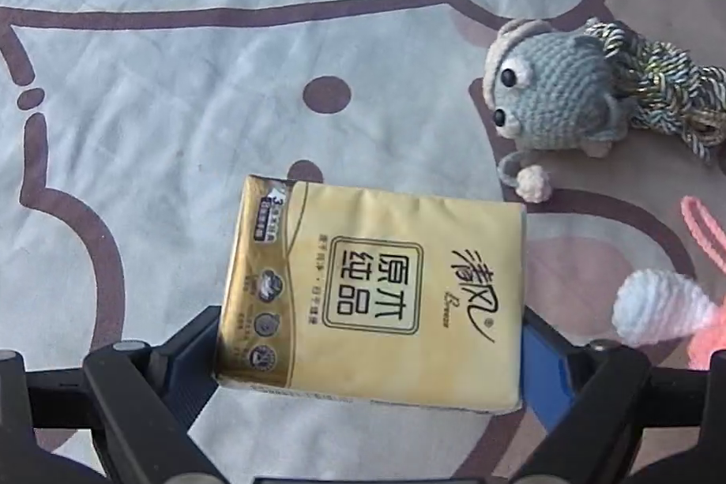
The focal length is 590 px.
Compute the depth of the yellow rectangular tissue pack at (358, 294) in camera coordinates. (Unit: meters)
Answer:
0.123 meters or so.
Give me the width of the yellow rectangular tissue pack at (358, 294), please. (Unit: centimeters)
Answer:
About 4.6 centimeters.
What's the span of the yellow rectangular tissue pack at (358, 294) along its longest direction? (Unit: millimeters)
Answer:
around 65 millimeters
